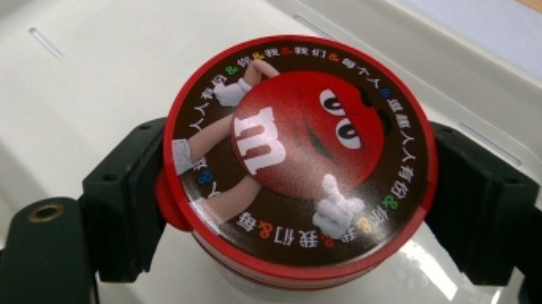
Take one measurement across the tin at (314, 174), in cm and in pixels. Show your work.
True size: about 6.7 cm
Endpoints: (192, 77), (401, 244)
Apparent size = sqrt((401 - 192)^2 + (244 - 77)^2) = 268 px
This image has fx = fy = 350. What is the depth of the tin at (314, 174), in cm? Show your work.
Depth = focal length * true size / apparent size = 350 * 6.7 / 268 = 8.8 cm
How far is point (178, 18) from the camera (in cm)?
21.5
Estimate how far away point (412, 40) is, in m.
0.181
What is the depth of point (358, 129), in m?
0.089
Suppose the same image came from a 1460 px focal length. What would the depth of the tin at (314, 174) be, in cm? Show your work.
Depth = focal length * true size / apparent size = 1460 * 6.7 / 268 = 36.5 cm
